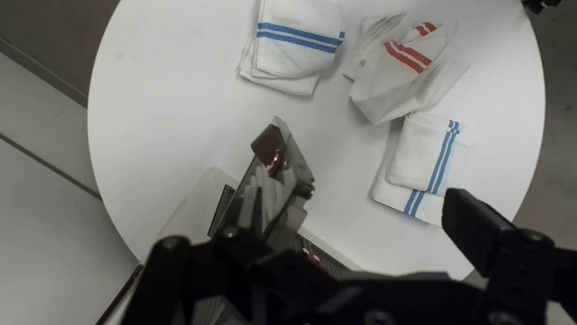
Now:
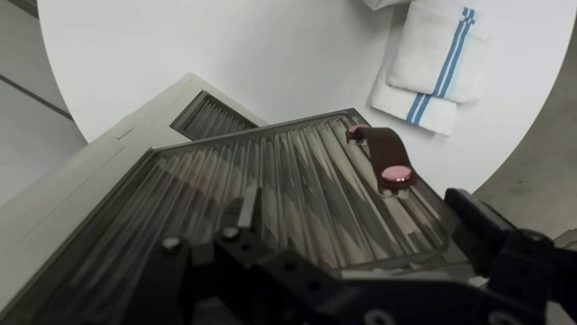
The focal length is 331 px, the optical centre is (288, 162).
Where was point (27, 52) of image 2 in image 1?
[55, 129]
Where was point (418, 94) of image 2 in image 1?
[413, 190]
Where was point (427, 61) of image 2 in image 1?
[420, 164]
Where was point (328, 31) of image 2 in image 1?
[335, 136]
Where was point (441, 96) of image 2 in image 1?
[434, 193]
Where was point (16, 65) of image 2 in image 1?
[46, 142]
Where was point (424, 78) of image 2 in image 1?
[419, 178]
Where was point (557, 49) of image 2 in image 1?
[530, 154]
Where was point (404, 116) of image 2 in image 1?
[401, 209]
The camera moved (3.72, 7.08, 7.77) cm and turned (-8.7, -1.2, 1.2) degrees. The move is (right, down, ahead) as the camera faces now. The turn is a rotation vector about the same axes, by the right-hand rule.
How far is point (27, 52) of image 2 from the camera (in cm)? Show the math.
Same point in image 1: (55, 129)
Lens distortion: small
With the camera's turn undone = (55, 129) rotated by (8.7, 1.2, -1.2) degrees = (58, 83)
Disparity in x = 58 - 27 = 31 px
Pixels from centre = 58 - 288 = -230 px
Depth = (focal length × move right - pixels from centre × move ahead) / disparity = (331 × 3.72 - (-230) × 7.77) / 31 = (1231.32 - (-1787.1)) / 31 = 3018.42 / 31 = 97.4 cm
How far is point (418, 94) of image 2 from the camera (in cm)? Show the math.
Same point in image 1: (413, 190)
Lens distortion: small
With the camera's turn undone = (413, 190) rotated by (8.7, 1.2, -1.2) degrees = (421, 137)
Disparity in y = 137 - 94 = 43 px
Pixels from centre = 137 - 162 = -25 px
Depth = (focal length × move down - pixels from centre × move ahead) / disparity = (331 × 7.08 - (-25) × 7.77) / 43 = (2343.48 - (-194.25)) / 43 = 2537.73 / 43 = 59.0 cm
